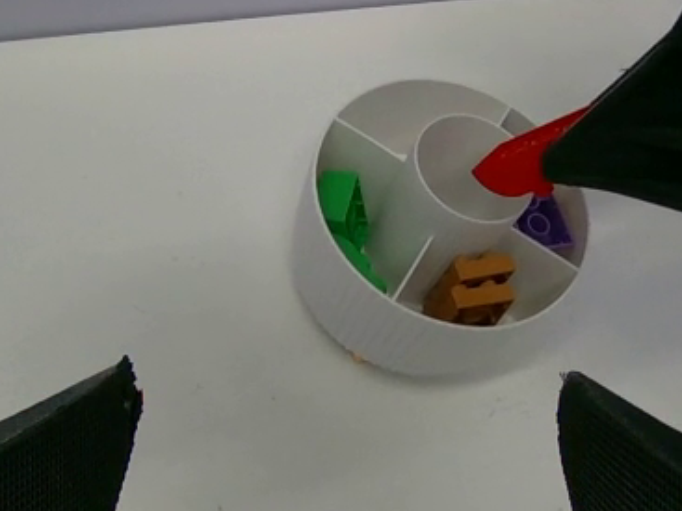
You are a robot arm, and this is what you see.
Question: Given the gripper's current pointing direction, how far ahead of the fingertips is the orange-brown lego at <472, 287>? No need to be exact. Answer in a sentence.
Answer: I'd say 6 inches.

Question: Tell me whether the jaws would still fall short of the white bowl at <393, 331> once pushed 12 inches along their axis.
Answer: no

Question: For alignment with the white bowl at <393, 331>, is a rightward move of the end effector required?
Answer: yes

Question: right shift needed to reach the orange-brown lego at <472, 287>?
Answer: yes

